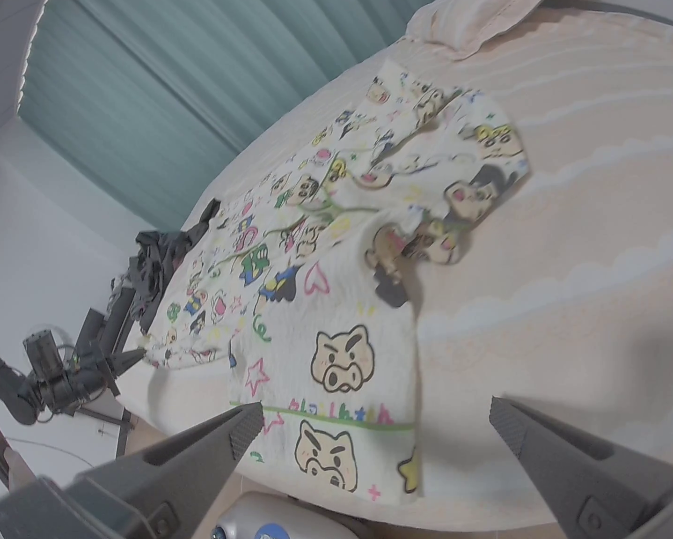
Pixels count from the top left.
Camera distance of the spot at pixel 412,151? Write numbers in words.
Two hundred fifteen millimetres.
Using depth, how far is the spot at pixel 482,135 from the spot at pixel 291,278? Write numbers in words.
One hundred eighty-one millimetres.
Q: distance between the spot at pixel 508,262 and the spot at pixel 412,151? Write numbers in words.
One hundred fifty-four millimetres.
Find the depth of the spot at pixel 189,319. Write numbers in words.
Three hundred sixty-three millimetres.
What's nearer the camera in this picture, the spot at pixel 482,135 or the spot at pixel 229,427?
The spot at pixel 229,427.
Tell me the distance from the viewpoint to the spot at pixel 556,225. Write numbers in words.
One hundred millimetres.
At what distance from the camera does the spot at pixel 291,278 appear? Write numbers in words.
One hundred seventy-nine millimetres.
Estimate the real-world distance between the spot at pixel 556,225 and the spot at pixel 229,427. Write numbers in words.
One hundred seventy-eight millimetres.
